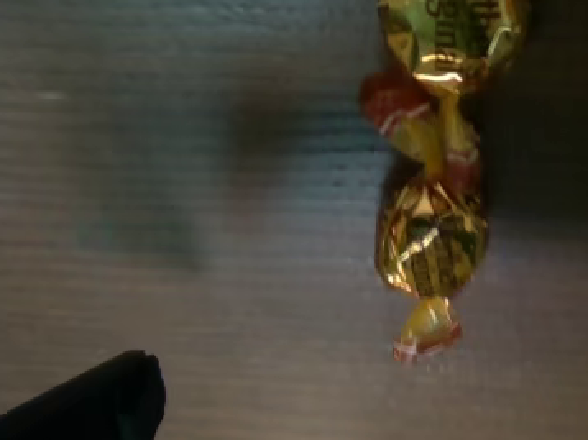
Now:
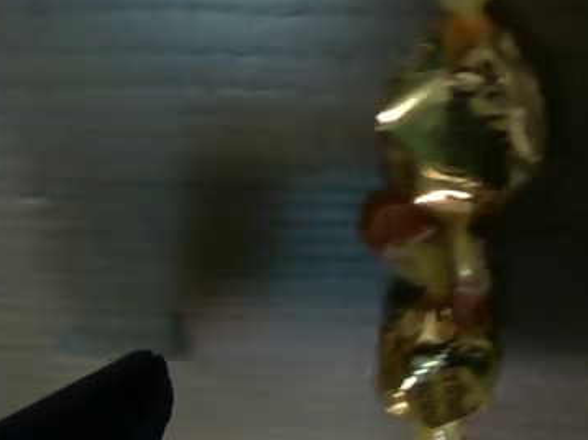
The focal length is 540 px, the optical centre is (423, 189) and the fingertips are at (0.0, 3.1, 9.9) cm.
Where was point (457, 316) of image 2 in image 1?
[448, 187]
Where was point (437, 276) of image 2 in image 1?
[431, 154]
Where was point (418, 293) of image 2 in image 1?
[414, 170]
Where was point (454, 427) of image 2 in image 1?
[445, 307]
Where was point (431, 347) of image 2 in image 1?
[425, 218]
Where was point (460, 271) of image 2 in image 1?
[451, 143]
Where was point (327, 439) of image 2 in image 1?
[331, 328]
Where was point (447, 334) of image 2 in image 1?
[439, 207]
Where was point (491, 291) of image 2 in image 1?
[480, 169]
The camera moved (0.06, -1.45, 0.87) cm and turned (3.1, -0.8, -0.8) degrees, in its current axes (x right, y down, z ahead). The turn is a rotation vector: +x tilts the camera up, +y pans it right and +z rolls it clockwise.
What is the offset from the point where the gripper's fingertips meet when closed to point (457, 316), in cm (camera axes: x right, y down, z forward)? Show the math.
Match in image 1: (448, 187)
Lens distortion: small
Corrected for the turn = (448, 187) rotated by (-3.1, 0.8, 0.8) degrees = (455, 217)
Disparity in y = 217 - 316 = -99 px
Pixels from centre = 217 - 189 = 28 px
Depth = (focal length * move down - pixels from centre * move ahead) / disparity = (540 * (-1.45) - 28 * 0.87) / (-99) = (-783 - 24.36) / (-99) = -807.36 / (-99) = 8.2 cm
Right of the camera = (x - centre x) * depth / focal length = (457 - 423) * 8.2 / 540 = 0.5 cm
Down from the camera = (y - centre y) * depth / focal length = (316 - 189) * 8.2 / 540 = 1.9 cm
Offset = (right, down, depth) - fingertips = (0.5, 1.9, 8.2) - (0.0, 3.1, 9.9) = (0.5, -1.2, -1.7) cm
Between the fingers? no
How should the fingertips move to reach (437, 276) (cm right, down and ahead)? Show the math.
Match in image 1: (431, 154)
Lens distortion: small
Corrected for the turn = (431, 154) rotated by (-3.1, 0.8, 0.8) degrees = (439, 183)
Disparity in y = 183 - 276 = -93 px
Pixels from centre = 183 - 189 = -6 px
Depth = (focal length * move down - pixels from centre * move ahead) / disparity = (540 * (-1.45) - (-6) * 0.87) / (-93) = (-783 - (-5.22)) / (-93) = -777.78 / (-93) = 8.4 cm
Right of the camera = (x - centre x) * depth / focal length = (437 - 423) * 8.4 / 540 = 0.2 cm
Down from the camera = (y - centre y) * depth / focal length = (276 - 189) * 8.4 / 540 = 1.4 cm
Offset = (right, down, depth) - fingertips = (0.2, 1.4, 8.4) - (0.0, 3.1, 9.9) = (0.2, -1.7, -1.5) cm
Between the fingers? no
